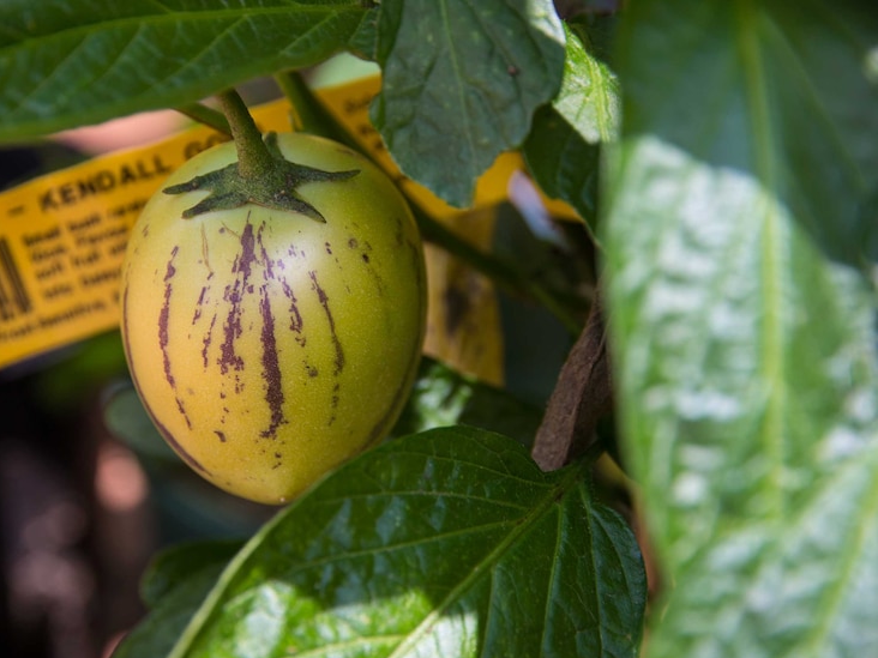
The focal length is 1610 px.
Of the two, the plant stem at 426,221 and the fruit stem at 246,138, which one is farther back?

the plant stem

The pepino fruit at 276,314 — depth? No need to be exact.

Its depth is about 12 in.

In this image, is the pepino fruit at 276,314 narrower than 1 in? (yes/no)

no

